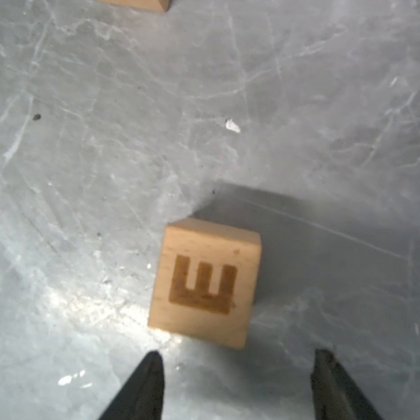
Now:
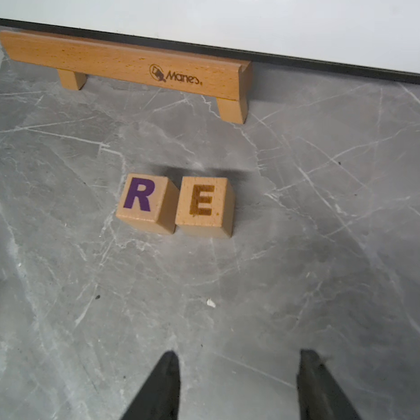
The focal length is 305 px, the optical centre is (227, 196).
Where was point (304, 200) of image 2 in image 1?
out of view
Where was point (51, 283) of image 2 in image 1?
out of view
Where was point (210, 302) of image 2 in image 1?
[232, 125]
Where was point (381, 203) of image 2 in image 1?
out of view
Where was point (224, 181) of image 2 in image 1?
out of view
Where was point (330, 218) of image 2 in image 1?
out of view
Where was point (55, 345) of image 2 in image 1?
out of view
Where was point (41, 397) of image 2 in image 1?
out of view
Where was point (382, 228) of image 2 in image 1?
out of view
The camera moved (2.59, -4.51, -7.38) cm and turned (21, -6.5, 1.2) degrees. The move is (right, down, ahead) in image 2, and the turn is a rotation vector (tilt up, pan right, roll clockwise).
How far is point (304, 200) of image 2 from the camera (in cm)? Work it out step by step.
Same point in image 1: out of view, so can't triangulate
Estimated depth ~ 20.4 cm
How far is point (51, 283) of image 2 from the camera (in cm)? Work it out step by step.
Same point in image 1: out of view, so can't triangulate
Estimated depth ~ 21.7 cm
